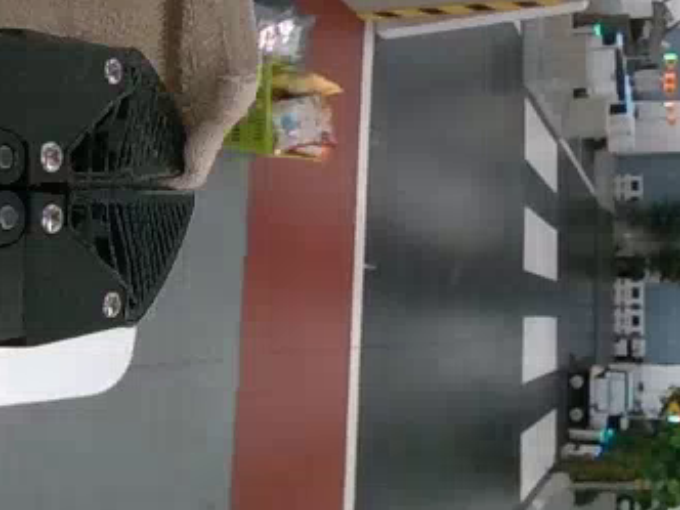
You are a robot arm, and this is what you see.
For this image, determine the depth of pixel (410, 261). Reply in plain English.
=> I'd say 3.85 m.
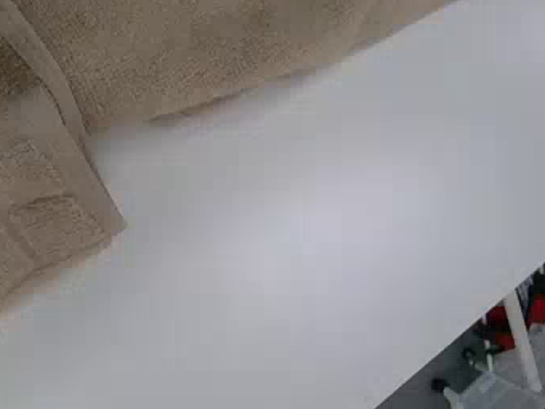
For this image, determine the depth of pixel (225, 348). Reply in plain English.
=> I'd say 0.33 m.
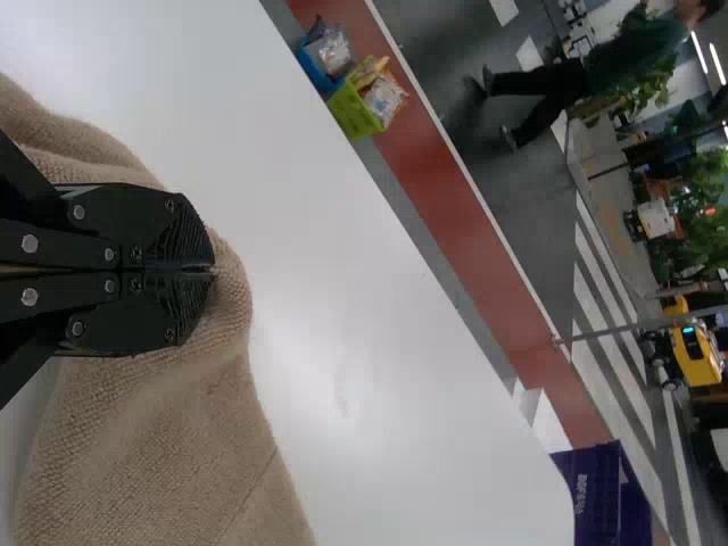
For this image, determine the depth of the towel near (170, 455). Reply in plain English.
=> I'd say 0.21 m.
